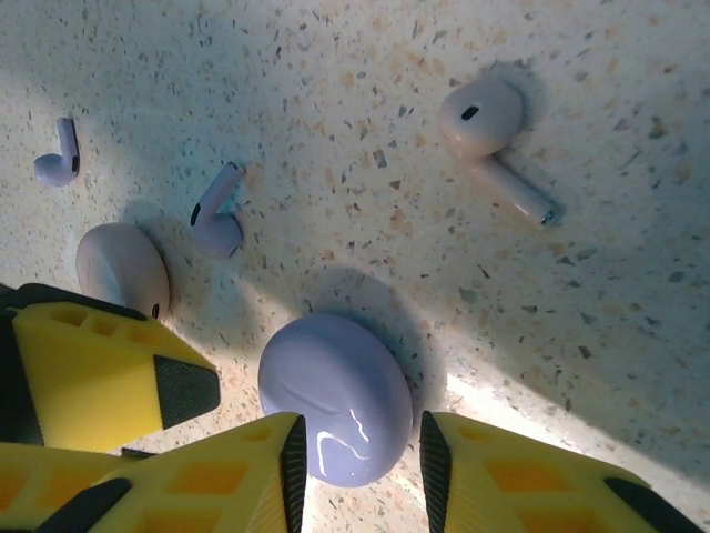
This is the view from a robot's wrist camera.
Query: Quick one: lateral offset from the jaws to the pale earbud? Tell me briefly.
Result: That's 24 millimeters right.
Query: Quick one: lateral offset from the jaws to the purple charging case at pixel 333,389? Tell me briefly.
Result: That's 7 millimeters left.
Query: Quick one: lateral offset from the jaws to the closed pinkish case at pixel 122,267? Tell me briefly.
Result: That's 92 millimeters left.
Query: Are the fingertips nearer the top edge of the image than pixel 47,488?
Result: Yes.
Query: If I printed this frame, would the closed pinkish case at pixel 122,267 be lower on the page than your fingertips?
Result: No.
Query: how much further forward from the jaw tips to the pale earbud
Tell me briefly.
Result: It's 17 millimeters.
